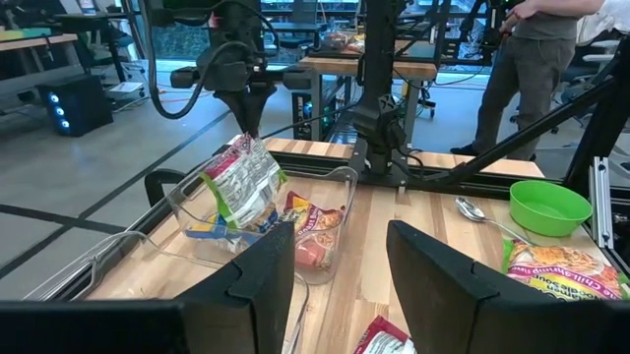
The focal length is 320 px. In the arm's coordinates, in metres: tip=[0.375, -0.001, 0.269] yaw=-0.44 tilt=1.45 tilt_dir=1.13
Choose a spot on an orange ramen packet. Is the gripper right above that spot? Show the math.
Orange ramen packet: at (313, 219)
Where the gripper would land: below the picture
Gap right in the picture ≈ -0.017 m
Gap up in the picture ≈ 0.316 m
Picture right, in the arm's axes = (cos(yaw), sin(yaw)) = (cos(-0.44), sin(-0.44)) = (0.905, -0.426)
Picture up, in the arm's axes = (-sin(yaw), cos(yaw)) = (0.426, 0.905)
Move = gap right * picture right + gap up * picture up = -0.017 * (0.905, -0.426) + 0.316 * (0.426, 0.905) = (0.119, 0.293) m
New position = tip + move = (0.375, -0.001) + (0.119, 0.293) = (0.494, 0.292) m
Length of the move = sqrt(0.119^2 + 0.293^2) = 0.316 m
Lined up (within 0.02 m)? 0.316 >= 0.02, so no
